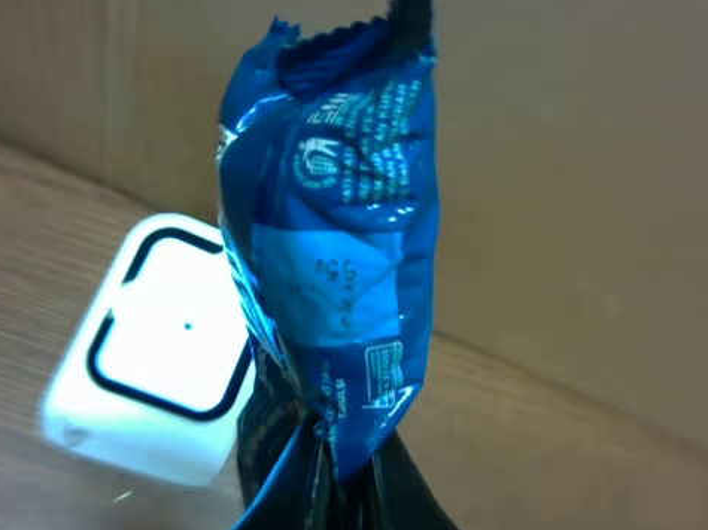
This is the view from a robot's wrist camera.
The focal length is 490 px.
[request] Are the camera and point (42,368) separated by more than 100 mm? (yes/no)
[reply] yes
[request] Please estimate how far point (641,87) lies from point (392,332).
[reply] 190 mm
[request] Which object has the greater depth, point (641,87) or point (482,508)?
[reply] point (482,508)
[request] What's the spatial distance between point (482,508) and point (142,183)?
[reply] 324 mm
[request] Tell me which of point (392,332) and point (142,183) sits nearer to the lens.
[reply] point (392,332)
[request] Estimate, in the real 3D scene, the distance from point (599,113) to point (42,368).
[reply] 316 mm
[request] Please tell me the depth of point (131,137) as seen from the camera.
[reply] 293 mm
